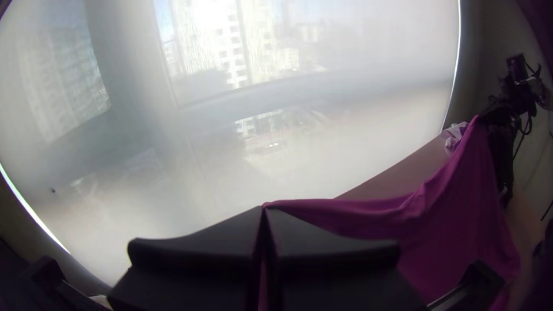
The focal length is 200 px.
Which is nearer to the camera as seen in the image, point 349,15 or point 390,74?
point 349,15

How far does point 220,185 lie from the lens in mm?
459

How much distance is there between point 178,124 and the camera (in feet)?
1.14

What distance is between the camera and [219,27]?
0.28 metres

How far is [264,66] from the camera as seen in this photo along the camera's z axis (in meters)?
0.35

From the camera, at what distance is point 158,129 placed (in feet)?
1.11

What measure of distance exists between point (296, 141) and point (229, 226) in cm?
41.9

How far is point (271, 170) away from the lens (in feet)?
1.60

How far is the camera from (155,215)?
1.424 ft

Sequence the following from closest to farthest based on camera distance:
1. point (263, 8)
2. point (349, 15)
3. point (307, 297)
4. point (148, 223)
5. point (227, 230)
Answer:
point (307, 297)
point (227, 230)
point (263, 8)
point (349, 15)
point (148, 223)

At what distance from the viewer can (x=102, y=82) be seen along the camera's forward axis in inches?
9.73

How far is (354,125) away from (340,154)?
0.301 ft

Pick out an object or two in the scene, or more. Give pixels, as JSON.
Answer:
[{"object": "shirt", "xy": [461, 212]}]

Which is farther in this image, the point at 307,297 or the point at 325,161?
the point at 325,161

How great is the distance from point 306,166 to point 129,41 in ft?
1.60

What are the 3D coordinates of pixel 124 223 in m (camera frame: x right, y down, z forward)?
(-0.364, 0.168, 0.411)

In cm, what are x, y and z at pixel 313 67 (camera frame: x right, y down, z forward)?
(10.7, -19.6, 38.1)

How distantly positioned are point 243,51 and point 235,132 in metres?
0.16
